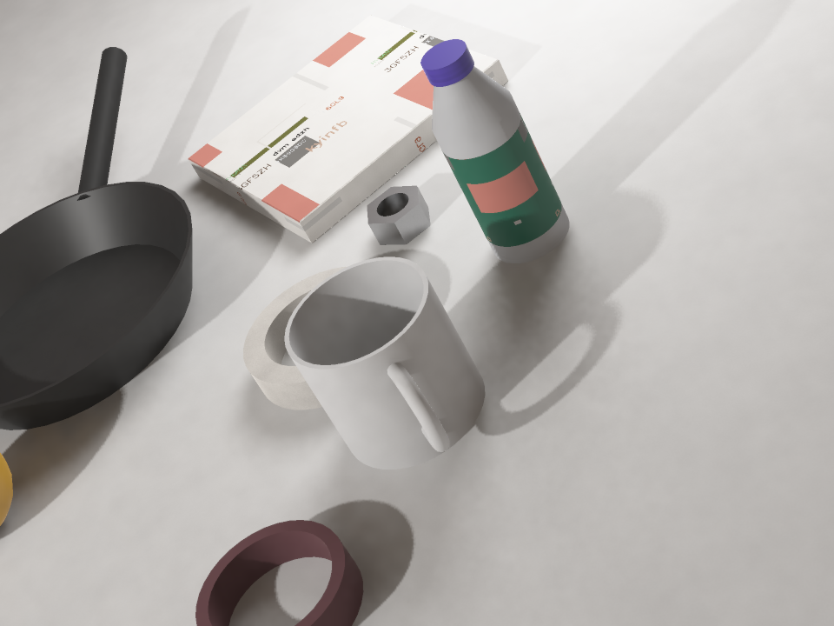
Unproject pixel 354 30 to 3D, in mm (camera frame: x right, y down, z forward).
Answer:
(-51, -232, 1331)

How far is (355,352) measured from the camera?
3.267 feet

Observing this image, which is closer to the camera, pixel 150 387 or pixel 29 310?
pixel 150 387

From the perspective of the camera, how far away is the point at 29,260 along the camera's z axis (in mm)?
1276

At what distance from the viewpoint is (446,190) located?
1.143m

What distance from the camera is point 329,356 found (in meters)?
0.981

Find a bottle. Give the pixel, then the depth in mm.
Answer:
(493,156), 993 mm

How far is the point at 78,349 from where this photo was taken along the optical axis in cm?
118.2

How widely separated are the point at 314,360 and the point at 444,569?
0.162 metres

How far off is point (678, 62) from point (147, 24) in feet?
2.047

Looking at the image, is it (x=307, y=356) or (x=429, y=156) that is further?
(x=429, y=156)

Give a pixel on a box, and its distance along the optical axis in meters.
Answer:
[332, 129], 1.228 meters

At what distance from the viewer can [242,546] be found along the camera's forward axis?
0.920 metres

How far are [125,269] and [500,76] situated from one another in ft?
1.054

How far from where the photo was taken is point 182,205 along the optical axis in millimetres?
1188

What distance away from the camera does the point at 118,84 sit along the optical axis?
4.430 ft

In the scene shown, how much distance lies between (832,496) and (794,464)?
3.1 cm

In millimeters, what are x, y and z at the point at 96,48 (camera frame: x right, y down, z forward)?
(-312, -258, 1574)
